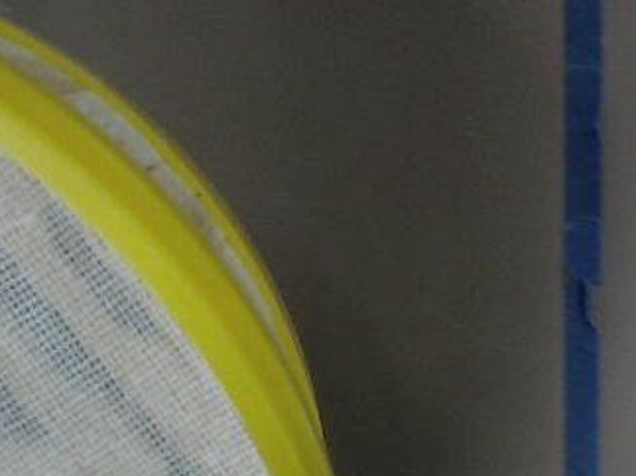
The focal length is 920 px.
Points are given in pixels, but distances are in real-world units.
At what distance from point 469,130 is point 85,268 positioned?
5.21 inches

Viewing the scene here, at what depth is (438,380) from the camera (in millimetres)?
254

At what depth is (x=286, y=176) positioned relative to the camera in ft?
0.81

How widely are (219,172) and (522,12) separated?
90 millimetres

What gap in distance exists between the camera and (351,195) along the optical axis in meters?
0.25

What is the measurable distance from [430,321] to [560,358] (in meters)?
0.04

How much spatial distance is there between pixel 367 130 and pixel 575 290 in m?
0.07

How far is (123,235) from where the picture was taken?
11.5 centimetres

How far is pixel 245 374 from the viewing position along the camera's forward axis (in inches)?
4.73

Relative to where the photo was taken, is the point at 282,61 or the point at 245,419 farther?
the point at 282,61

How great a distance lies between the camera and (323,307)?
0.824 ft

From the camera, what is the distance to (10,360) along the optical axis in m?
0.15

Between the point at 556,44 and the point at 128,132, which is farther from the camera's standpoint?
the point at 556,44

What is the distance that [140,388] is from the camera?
0.497ft

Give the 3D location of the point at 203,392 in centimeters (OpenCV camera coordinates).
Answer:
(-1.9, 2.6, 15.0)

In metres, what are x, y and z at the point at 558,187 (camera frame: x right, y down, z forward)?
(0.064, -0.013, 0.251)

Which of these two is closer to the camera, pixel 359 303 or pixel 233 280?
pixel 233 280

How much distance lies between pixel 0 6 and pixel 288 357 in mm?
153

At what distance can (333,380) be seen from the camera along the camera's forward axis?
253 mm

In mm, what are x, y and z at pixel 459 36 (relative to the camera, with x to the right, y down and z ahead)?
(37, -53, 247)

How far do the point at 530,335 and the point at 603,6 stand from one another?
89 millimetres
